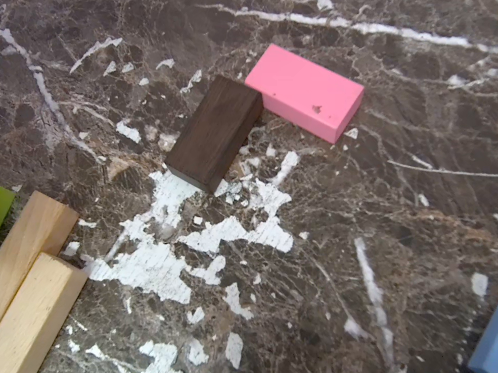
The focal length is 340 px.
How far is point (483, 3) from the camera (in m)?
0.20
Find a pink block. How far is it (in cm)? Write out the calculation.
Pixel: (311, 95)
Edge pixels: (254, 67), (351, 117)
Size in the image = √((351 − 254)² + (117 − 67)²) = 109 px
Real size ≈ 6.2 cm
Depth = focal length × real size ÷ size in the image = 340 × 6.2 ÷ 109 = 19.3 cm
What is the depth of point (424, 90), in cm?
19.2
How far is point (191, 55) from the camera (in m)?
0.23
